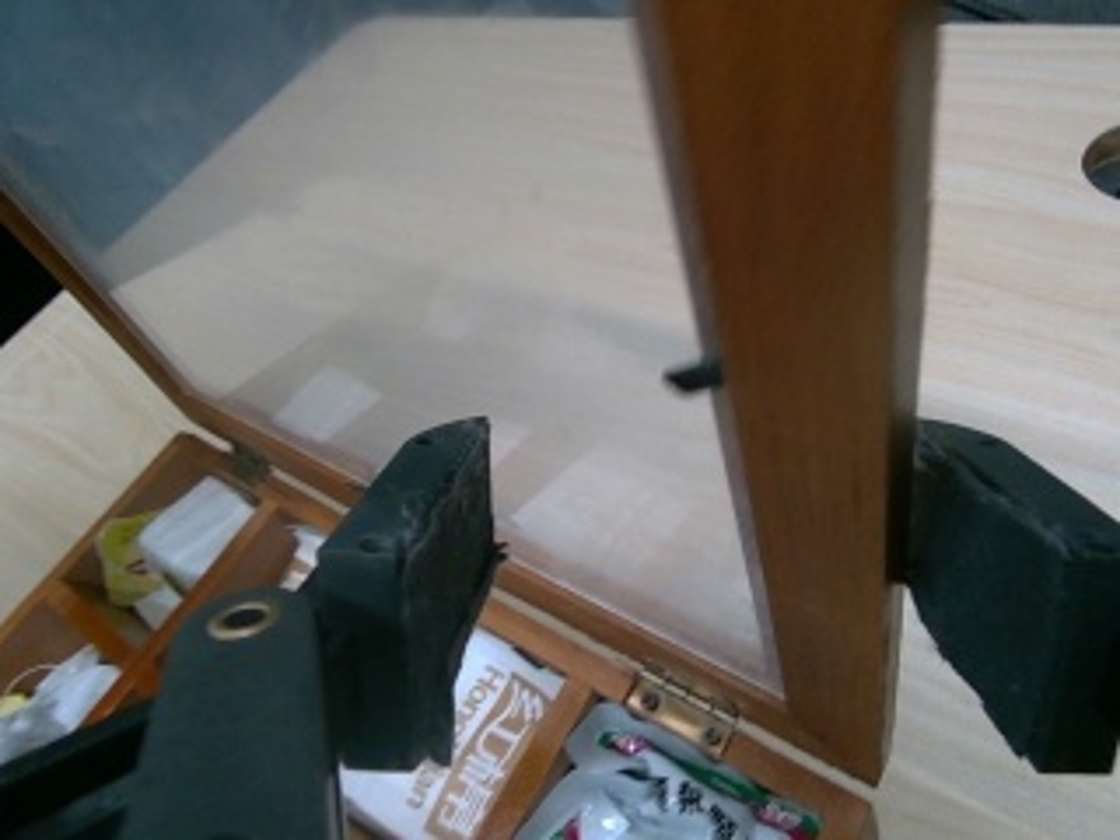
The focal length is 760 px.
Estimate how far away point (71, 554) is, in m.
0.257
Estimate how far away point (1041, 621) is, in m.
0.070
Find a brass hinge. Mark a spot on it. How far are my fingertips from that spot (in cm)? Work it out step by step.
Where the fingertips would meet: at (688, 463), depth ≈ 11.2 cm
Brass hinge: at (684, 708), depth ≈ 16.7 cm
Ahead = object depth − fingertip depth = 16.7 − 11.2 = 5.5 cm
Right of the fingertips ≈ 0.3 cm
Down from the fingertips ≈ 5.7 cm
Straight-line distance = √(ahead² + right² + down²) = √(5.5² + 0.3² + 5.7²) = 7.9 cm
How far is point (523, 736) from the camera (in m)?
0.186
